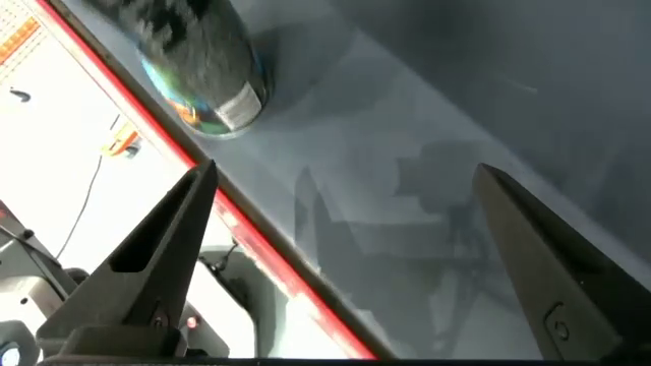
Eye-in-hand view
[request] Identify whichever of the spot at pixel [116, 209] and the spot at pixel [517, 164] lies farther from the camera. Tell me briefly.
[reply] The spot at pixel [116, 209].
[request] Identify whichever of the spot at pixel [538, 72] and the spot at pixel [165, 235] lies farther from the camera. Tell me briefly.
[reply] The spot at pixel [538, 72].
[request] Identify whichever of the spot at pixel [376, 315] and the spot at pixel [518, 196] lies farther from the camera. Tell me briefly.
[reply] The spot at pixel [376, 315].
[request] What's the distance from my viewpoint to the spot at pixel [434, 200]? Tell me briefly.
[reply] Around 22.0 cm.
[request] What is the true 3D distance from the spot at pixel [517, 164] to the spot at pixel [518, 196]? Answer in a sentence.
[reply] It comes to 13.9 cm.
[request] How far would I have to move to get from the spot at pixel [434, 200] to the spot at pixel [165, 235] in a straight line? Tell me briefly.
[reply] Around 17.6 cm.
